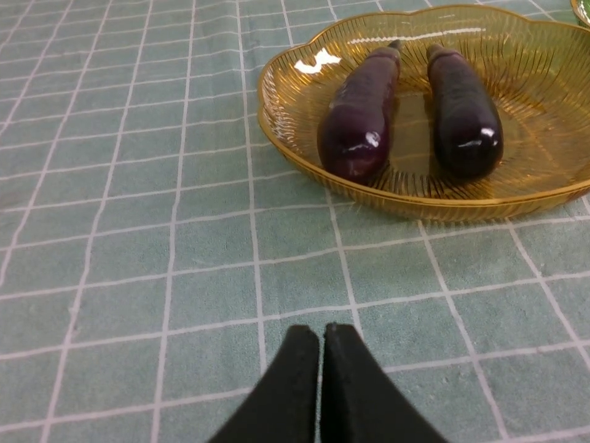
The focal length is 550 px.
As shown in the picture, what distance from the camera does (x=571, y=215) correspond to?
12.27 inches

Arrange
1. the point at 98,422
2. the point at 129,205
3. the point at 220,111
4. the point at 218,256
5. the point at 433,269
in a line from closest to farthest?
the point at 98,422 < the point at 433,269 < the point at 218,256 < the point at 129,205 < the point at 220,111

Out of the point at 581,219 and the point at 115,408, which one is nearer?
the point at 115,408

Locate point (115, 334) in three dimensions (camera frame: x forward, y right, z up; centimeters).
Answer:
(28.0, -9.0, -5.7)

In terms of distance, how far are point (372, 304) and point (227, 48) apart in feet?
1.094

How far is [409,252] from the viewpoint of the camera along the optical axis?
0.992 ft

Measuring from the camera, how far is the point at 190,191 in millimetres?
363

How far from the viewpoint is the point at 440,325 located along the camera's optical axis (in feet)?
0.867

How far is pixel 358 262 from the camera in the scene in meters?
0.300

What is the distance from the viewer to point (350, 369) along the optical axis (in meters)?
0.093

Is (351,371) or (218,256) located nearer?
(351,371)

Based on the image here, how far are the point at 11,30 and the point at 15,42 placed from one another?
0.125 feet

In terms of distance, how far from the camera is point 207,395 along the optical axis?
0.816 feet

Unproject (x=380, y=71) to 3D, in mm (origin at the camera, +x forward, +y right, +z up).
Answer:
(385, 59, 104)

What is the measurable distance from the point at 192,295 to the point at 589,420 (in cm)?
19.2

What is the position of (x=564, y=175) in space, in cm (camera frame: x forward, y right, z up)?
(33.4, 16.3, 2.8)

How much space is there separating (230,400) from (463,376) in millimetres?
103

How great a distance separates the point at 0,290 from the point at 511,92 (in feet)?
1.197

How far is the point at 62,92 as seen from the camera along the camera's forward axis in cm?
48.5

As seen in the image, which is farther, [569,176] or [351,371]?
[569,176]

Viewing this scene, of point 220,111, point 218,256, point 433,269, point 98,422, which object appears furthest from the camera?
point 220,111

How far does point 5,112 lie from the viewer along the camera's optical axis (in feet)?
1.525

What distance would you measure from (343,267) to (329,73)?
189 millimetres
